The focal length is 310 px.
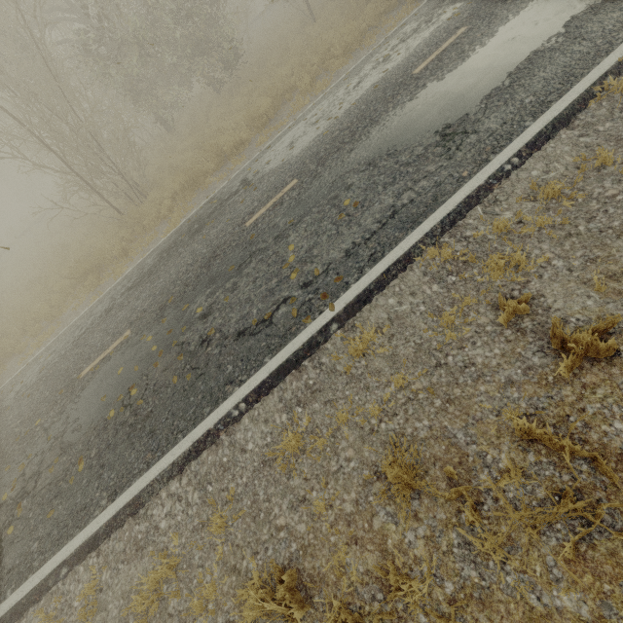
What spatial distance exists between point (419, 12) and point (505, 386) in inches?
455

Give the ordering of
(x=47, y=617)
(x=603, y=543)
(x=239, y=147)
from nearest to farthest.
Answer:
(x=603, y=543)
(x=47, y=617)
(x=239, y=147)

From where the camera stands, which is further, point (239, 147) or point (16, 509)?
point (239, 147)

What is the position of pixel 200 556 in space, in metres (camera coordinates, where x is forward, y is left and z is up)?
(3.48, 1.25, -2.74)

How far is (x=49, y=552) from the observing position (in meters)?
4.49

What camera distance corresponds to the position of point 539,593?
2.11m

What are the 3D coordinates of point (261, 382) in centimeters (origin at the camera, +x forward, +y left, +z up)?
(427, 69, -97)

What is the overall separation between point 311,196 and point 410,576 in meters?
5.78

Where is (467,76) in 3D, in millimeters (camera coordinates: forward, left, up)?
(5711, -2864, 4310)

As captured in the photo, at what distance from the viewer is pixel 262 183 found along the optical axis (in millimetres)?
7809

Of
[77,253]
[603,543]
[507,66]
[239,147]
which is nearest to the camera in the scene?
[603,543]

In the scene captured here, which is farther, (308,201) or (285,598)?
(308,201)

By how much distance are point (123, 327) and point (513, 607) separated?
7.85 meters

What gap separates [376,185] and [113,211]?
1554 cm

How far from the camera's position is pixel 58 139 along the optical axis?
11.3 meters

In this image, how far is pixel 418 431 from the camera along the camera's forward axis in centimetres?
305

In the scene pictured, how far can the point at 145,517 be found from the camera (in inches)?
163

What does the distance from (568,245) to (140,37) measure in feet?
56.1

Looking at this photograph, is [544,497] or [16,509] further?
[16,509]

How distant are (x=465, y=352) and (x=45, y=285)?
18.2m

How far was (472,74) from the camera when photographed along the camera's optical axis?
5668 mm

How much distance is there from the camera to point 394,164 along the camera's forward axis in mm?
5375

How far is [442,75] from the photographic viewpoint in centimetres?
618
